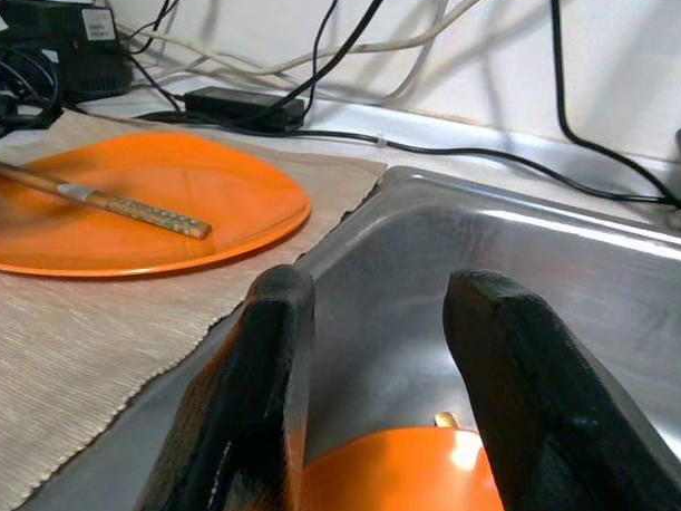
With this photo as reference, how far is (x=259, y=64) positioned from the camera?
54.4cm

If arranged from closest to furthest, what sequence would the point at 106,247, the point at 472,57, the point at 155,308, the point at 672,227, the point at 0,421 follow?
the point at 0,421
the point at 155,308
the point at 106,247
the point at 672,227
the point at 472,57

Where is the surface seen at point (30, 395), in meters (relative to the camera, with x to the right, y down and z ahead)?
(-0.120, 0.054, 0.176)

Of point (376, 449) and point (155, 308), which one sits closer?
point (155, 308)

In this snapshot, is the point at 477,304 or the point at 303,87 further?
the point at 303,87

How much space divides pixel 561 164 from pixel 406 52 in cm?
19.3

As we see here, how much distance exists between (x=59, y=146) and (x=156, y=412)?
1.149ft

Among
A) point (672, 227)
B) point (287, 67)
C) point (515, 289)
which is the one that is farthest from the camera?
point (287, 67)

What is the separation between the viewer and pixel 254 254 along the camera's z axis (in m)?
0.273

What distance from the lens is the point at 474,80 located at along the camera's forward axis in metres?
0.445

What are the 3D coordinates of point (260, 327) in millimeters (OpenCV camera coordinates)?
(-13, 12, 73)

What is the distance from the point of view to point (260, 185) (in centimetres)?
35.5

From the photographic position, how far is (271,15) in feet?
1.676

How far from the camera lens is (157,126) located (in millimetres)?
476

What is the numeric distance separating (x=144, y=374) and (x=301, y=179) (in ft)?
0.749

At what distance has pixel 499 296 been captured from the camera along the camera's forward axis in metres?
0.079

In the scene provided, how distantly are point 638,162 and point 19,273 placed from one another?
19.31 inches

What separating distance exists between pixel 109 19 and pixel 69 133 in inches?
8.92

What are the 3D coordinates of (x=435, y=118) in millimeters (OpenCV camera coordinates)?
(101, -146, 475)

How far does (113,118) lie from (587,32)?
47.7cm

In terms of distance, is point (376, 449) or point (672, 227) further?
point (672, 227)

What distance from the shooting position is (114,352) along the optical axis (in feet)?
0.651

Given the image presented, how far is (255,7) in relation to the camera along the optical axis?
51.6 cm
